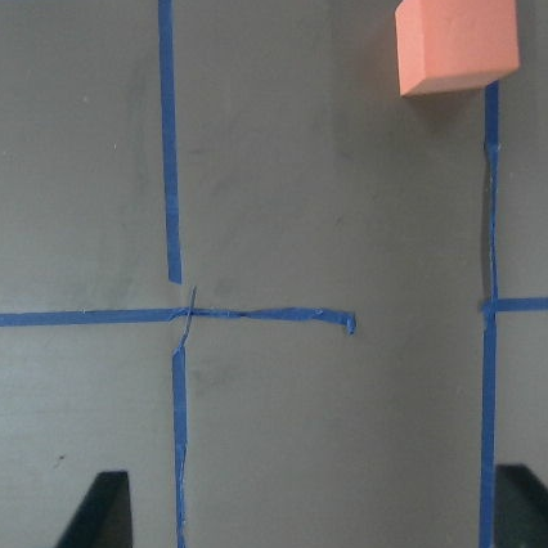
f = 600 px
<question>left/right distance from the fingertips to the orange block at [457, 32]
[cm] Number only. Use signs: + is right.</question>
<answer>10.7</answer>
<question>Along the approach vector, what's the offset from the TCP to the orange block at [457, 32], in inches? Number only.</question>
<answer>9.2</answer>
